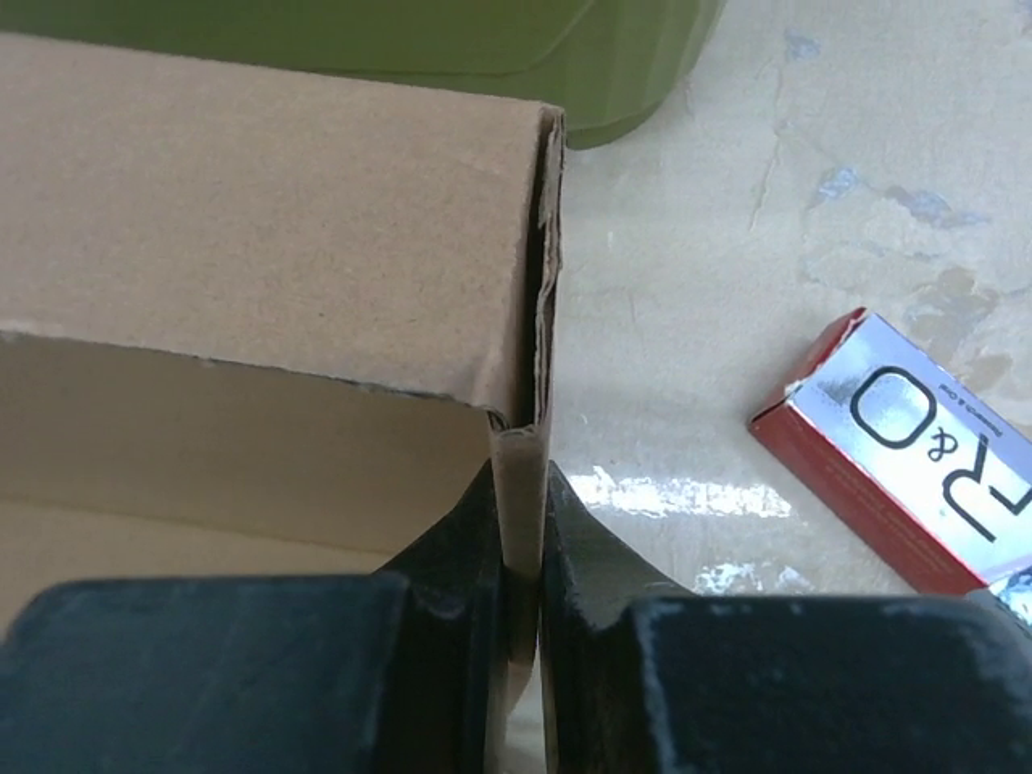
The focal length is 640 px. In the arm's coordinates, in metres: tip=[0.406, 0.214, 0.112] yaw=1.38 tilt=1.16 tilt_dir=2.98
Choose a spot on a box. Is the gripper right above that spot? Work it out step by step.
Box: at (915, 463)
Spot straight below the gripper: (522, 473)
Offset right in the picture ~ 0.120 m
Offset up in the picture ~ 0.011 m
Picture right, in the arm's axes = (cos(yaw), sin(yaw)) = (cos(1.38), sin(1.38)) = (0.190, 0.982)
Picture up, in the arm's axes = (-sin(yaw), cos(yaw)) = (-0.982, 0.190)
Move = offset right * picture right + offset up * picture up = 0.120 * (0.190, 0.982) + 0.011 * (-0.982, 0.190) = (0.012, 0.120) m
Target = tip + move = (0.406, 0.214) + (0.012, 0.120) = (0.418, 0.334) m
Length of the move = sqrt(0.012**2 + 0.120**2) = 0.121 m
Lined up (within 0.02 m)? 0.121 >= 0.02, so no
